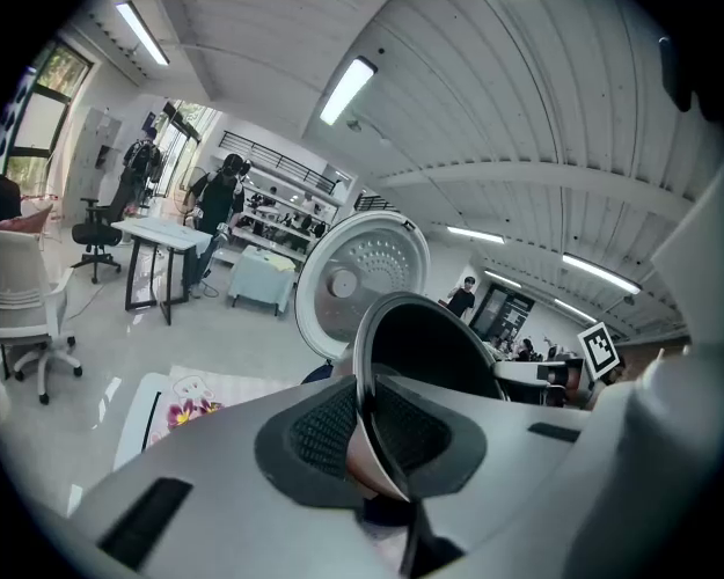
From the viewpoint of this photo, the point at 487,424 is 1.9 in away.
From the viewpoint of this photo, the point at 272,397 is 2.9 in away.
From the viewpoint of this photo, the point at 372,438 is 3.6 in away.
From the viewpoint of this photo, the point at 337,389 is 3.4 in away.
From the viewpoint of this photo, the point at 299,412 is 2.5 in away.
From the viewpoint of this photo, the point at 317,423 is 2.7 in away.
